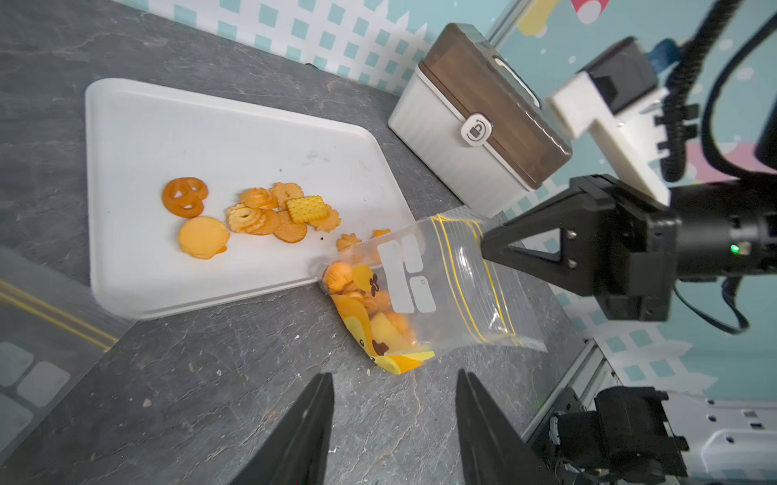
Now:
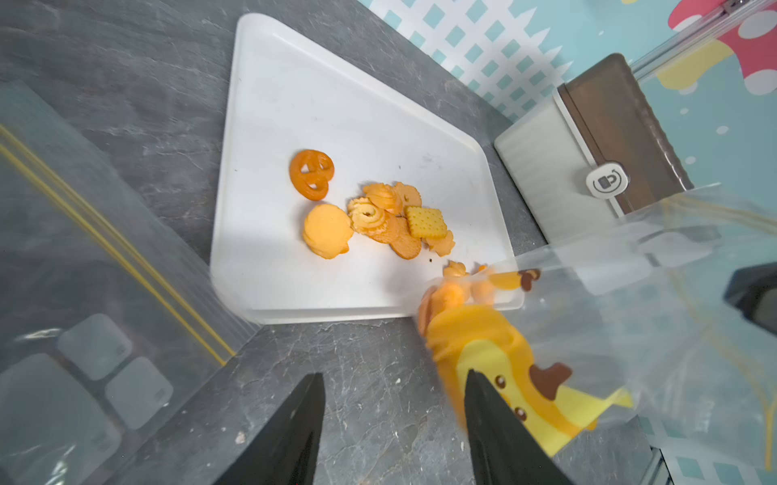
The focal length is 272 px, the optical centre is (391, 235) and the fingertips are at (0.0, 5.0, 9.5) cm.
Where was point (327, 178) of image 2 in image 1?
[200, 197]
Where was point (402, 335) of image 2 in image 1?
[298, 302]
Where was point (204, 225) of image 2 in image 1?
[85, 261]
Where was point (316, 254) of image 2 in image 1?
[196, 257]
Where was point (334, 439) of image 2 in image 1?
[237, 388]
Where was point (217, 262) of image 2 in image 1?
[99, 284]
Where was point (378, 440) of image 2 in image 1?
[281, 382]
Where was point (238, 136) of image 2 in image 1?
[104, 184]
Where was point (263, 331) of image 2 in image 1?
[157, 325]
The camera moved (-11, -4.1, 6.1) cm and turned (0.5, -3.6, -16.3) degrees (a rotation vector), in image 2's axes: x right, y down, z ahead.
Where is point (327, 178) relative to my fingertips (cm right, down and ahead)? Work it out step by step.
Match in image 1: (200, 197)
Lens distortion: small
Corrected for the turn = (200, 197) rotated by (-0.5, 3.6, 16.3) degrees = (242, 153)
Disparity in x = 242 - 327 = -85 px
Pixels from centre = 242 - 391 = -149 px
Depth = (focal length * move right - pixels from centre * move ahead) / disparity = (272 * (-11) - (-149) * 6.1) / (-85) = (-2992 - (-908.9)) / (-85) = -2083.1 / (-85) = 24.5 cm
Right of the camera: about -5.8 cm
Down from the camera: about -4.8 cm
Offset = (right, down, depth) - fingertips = (-5.8, -4.8, 24.5) - (0.0, 5.0, 9.5) = (-5.8, -9.8, 15.0) cm
Between the fingers? no
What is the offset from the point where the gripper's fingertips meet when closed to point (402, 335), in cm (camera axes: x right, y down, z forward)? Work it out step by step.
Match in image 1: (298, 302)
Lens distortion: small
Corrected for the turn = (298, 302) rotated by (-0.5, 3.6, 16.3) degrees = (301, 277)
Disparity in x = 301 - 402 = -101 px
Pixels from centre = 301 - 391 = -90 px
Depth = (focal length * move right - pixels from centre * move ahead) / disparity = (272 * (-11) - (-90) * 6.1) / (-101) = (-2992 - (-549)) / (-101) = -2443 / (-101) = 24.2 cm
Right of the camera: about 1.0 cm
Down from the camera: about 8.3 cm
Offset = (right, down, depth) - fingertips = (1.0, 8.3, 24.2) - (0.0, 5.0, 9.5) = (1.0, 3.3, 14.7) cm
Between the fingers? no
